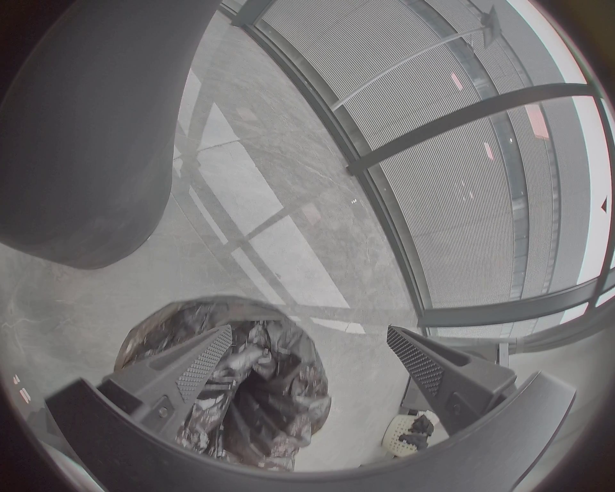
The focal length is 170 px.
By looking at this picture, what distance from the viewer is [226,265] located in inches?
15.20

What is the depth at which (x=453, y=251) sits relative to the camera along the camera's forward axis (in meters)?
0.92

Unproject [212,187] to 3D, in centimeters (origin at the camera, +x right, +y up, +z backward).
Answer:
(-25.6, 15.8, -39.5)

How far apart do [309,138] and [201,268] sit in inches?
29.63

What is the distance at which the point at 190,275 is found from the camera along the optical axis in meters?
0.32

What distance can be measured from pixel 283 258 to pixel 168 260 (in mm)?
309

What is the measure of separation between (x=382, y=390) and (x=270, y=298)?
0.96 meters

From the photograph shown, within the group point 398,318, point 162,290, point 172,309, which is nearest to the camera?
point 172,309

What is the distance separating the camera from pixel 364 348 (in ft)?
2.25

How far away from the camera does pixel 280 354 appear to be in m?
0.16

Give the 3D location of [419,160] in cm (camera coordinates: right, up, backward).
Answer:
(63.4, 48.6, -76.4)

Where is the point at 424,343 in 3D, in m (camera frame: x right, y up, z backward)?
(0.056, -0.047, -0.062)

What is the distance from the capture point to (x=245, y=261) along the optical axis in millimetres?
422

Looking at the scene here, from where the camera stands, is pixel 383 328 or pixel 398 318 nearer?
pixel 383 328

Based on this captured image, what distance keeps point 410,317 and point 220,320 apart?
150.4 cm

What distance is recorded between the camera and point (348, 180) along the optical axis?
89.4 centimetres

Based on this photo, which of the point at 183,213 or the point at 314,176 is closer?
the point at 183,213

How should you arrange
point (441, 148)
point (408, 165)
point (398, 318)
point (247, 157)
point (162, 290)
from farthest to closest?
point (398, 318), point (408, 165), point (441, 148), point (247, 157), point (162, 290)

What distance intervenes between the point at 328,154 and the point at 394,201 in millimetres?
533

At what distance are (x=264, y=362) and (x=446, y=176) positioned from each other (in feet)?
3.69

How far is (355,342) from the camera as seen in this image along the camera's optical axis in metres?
0.65

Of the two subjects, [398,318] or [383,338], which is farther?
[398,318]

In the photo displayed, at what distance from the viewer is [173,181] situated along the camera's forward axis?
1.072ft
